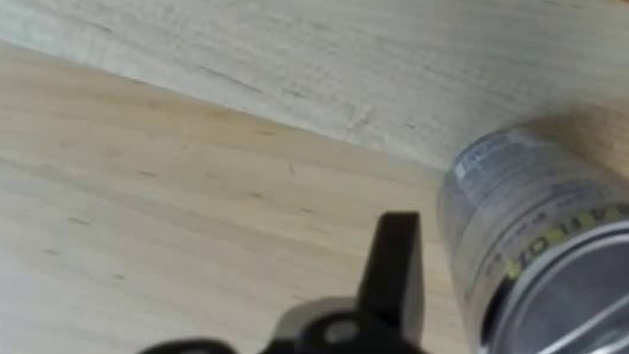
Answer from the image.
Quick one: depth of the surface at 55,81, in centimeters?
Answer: approx. 28.1 cm
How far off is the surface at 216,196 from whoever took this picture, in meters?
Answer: approx. 0.283 m
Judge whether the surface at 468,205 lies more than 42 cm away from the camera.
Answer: no
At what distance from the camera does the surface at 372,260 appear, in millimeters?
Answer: approx. 139 mm
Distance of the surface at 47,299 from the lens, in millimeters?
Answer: approx. 291 mm
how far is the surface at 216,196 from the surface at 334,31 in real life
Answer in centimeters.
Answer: approx. 6.4 cm
